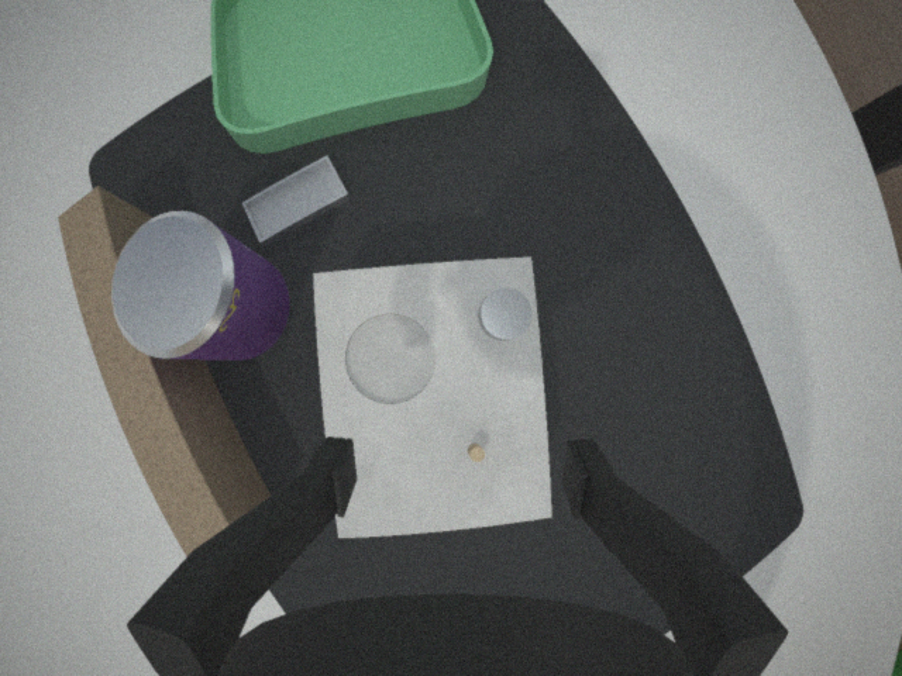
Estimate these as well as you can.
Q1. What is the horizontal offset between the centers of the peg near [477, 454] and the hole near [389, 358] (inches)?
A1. 2.5 inches

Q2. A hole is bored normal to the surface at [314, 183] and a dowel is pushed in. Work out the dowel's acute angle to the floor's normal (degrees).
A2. 0°

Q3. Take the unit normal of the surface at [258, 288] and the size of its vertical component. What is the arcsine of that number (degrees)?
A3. 0°

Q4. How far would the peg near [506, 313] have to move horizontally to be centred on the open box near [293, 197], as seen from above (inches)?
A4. 6.2 inches

